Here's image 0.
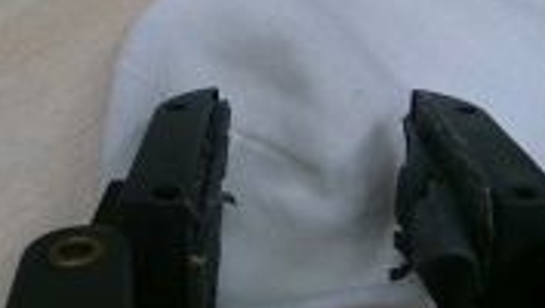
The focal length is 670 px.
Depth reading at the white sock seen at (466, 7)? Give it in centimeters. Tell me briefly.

12.9 centimetres, roughly.

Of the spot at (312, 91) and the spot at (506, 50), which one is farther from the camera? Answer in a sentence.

The spot at (506, 50) is deeper.

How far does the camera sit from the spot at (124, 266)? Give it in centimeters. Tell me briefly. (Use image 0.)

Somewhere near 6.6 centimetres.

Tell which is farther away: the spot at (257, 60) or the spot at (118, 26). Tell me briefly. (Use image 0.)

The spot at (118, 26).

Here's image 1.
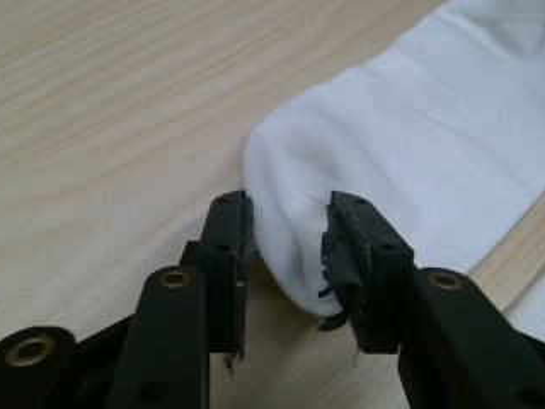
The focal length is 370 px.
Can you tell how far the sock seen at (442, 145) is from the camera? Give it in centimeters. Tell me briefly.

13.0 centimetres from the camera.

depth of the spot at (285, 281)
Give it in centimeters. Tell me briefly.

About 9.0 centimetres.

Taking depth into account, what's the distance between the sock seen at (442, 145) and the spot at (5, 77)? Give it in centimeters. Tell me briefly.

16.4 centimetres or so.

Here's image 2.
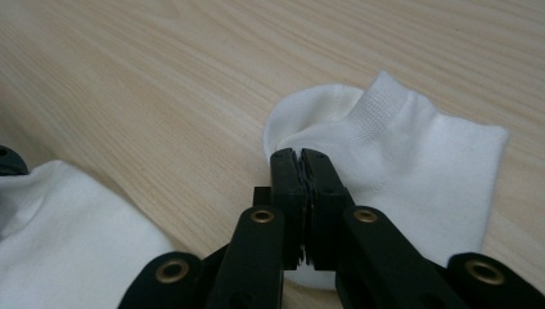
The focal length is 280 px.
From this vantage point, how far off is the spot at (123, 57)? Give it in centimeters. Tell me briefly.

Roughly 17.2 centimetres.

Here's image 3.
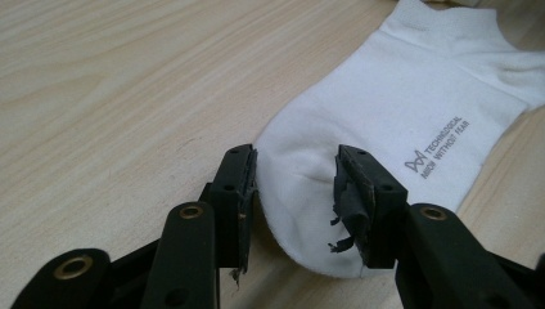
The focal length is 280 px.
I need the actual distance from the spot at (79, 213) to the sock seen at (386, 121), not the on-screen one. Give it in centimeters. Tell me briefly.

Around 12.5 centimetres.

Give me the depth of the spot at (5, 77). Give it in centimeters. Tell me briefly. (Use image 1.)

Somewhere near 13.7 centimetres.

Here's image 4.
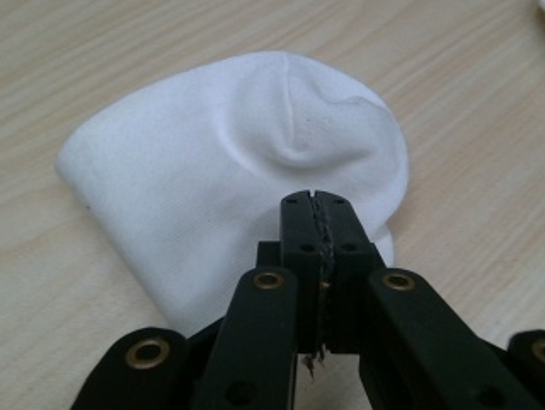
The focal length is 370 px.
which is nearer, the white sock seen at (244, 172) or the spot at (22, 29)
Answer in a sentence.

That's the white sock seen at (244, 172).

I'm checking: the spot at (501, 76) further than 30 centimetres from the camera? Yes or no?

No.

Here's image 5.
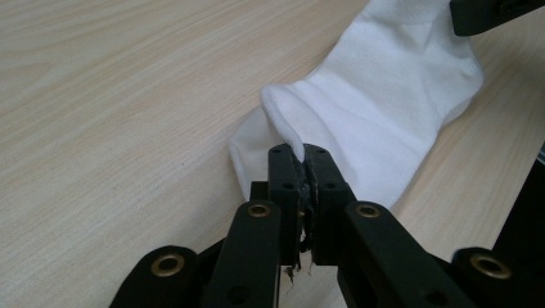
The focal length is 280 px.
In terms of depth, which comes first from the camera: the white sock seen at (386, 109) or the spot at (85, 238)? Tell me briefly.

the spot at (85, 238)

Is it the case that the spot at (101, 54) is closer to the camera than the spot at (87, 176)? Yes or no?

No.

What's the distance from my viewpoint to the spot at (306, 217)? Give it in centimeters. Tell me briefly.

8.5 centimetres or so.

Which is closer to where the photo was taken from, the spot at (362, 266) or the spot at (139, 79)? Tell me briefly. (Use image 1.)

Should be the spot at (362, 266).

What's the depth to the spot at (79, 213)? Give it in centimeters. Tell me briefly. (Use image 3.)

Close to 10.3 centimetres.

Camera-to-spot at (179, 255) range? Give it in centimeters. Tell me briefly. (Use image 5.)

6.0 centimetres or so.

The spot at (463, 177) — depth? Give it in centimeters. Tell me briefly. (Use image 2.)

About 10.2 centimetres from the camera.

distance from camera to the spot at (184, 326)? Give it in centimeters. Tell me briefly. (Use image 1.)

5.7 centimetres, roughly.

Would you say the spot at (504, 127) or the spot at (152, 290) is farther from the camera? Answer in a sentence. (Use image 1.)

That would be the spot at (504, 127).

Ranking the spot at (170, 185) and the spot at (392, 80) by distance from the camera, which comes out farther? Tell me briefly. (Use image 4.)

Probably the spot at (392, 80).

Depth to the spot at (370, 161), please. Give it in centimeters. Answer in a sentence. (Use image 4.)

It's roughly 10.3 centimetres from the lens.

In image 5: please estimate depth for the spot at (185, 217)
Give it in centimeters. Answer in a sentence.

The depth is 12.9 centimetres.

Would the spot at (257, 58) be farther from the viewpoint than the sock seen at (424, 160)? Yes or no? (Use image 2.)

Yes.

